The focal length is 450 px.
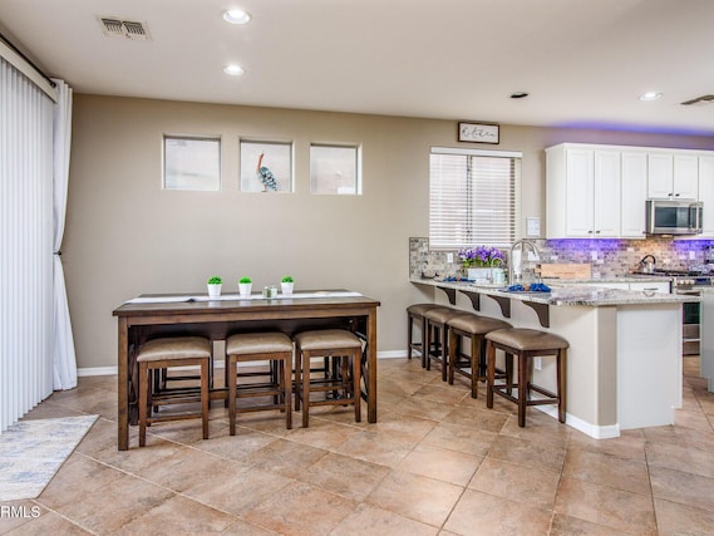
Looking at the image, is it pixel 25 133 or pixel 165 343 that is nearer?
pixel 165 343

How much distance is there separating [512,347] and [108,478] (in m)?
2.47

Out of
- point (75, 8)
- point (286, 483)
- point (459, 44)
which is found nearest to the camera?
point (286, 483)

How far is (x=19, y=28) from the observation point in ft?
9.84

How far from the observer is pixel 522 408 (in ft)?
9.76

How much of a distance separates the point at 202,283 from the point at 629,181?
4.92 m

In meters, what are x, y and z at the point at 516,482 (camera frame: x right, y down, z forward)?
(0.79, 1.07, 2.27)

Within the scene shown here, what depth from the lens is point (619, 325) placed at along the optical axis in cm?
292

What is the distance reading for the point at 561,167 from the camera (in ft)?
17.0

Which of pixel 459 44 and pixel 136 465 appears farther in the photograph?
pixel 459 44

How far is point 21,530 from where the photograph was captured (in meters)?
1.87

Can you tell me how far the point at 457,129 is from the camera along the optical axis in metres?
5.18

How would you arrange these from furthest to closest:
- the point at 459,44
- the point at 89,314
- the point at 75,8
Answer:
the point at 89,314
the point at 459,44
the point at 75,8

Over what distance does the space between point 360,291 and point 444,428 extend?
2.16 metres

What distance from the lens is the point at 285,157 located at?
15.9 feet

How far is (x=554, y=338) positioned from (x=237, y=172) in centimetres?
329

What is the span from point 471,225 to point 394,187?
104cm

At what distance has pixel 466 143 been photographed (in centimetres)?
522

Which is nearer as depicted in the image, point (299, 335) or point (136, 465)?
point (136, 465)

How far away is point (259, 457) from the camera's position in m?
2.56

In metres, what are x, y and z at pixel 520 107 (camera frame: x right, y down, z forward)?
(1.67, -1.65, 4.66)

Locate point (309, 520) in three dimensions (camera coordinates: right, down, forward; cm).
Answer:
(-21, 109, 195)

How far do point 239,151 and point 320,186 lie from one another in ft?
3.02
